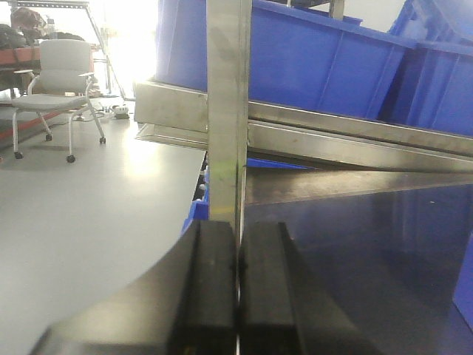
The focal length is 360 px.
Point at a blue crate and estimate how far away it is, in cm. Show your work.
Location: (431, 94)
Edge pixels: (426, 127), (440, 42)
Size in pixels = √((440 − 426)² + (127 − 42)²) = 86 px
Physical size ≈ 14.7 cm
Depth = focal length × physical size ÷ size in pixels = 360 × 14.7 ÷ 86 = 61.5 cm
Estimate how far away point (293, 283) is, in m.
0.08
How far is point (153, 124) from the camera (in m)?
0.65
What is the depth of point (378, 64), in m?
0.68
